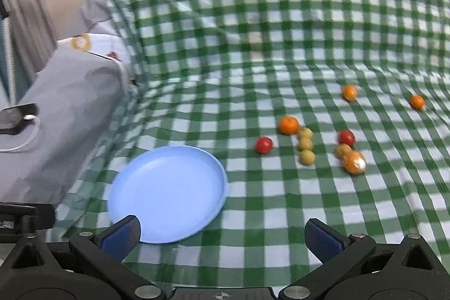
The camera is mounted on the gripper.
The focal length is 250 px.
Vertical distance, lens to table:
12.8in
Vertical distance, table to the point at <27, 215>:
9.3in
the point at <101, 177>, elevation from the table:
1.0in
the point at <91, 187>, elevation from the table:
1.1in
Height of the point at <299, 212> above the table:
0.0in
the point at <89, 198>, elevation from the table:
1.0in
